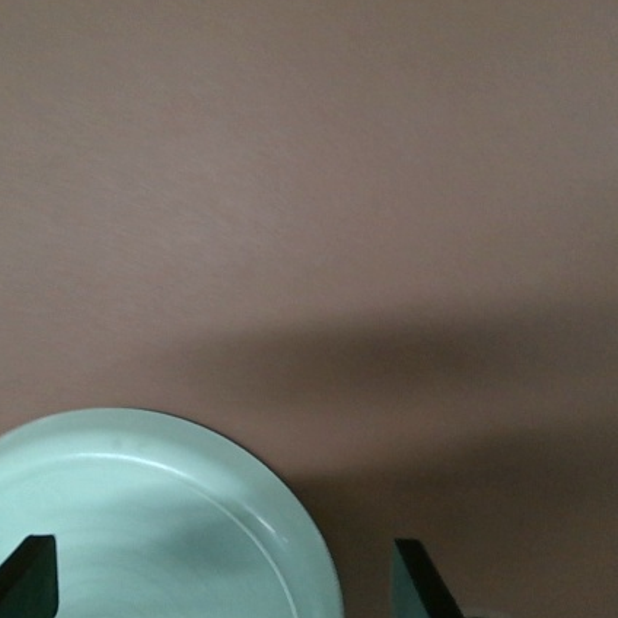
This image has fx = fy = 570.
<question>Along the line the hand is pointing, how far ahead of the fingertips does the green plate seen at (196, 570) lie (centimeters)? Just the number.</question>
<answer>4.0</answer>
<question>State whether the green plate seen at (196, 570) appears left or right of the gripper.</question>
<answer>left</answer>
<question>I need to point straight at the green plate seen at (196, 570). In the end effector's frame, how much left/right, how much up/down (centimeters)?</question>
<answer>1.4 left, 2.7 down</answer>
